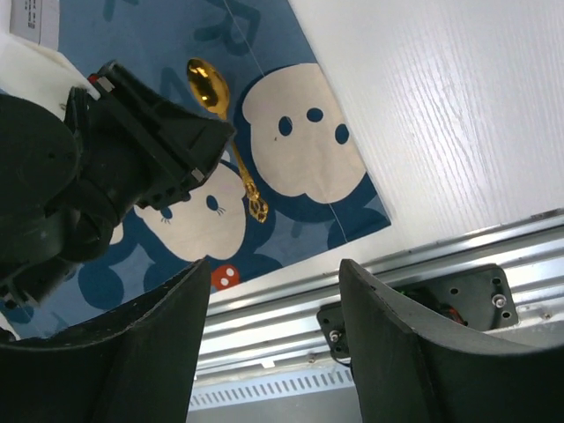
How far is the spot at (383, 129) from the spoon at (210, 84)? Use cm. Roughly 16.9 cm in a straight line.
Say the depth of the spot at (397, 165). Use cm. Depth: 33.2 cm.
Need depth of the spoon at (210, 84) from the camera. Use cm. 32.2 cm.
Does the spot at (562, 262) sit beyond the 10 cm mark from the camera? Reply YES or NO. YES
